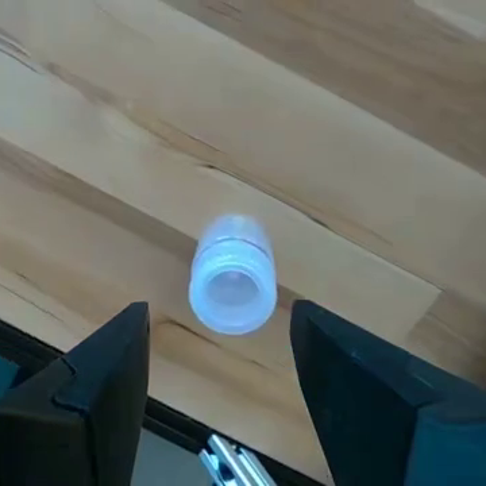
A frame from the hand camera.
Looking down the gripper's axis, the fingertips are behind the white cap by 0.052 metres.
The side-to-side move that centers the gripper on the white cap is 0.007 metres to the right.
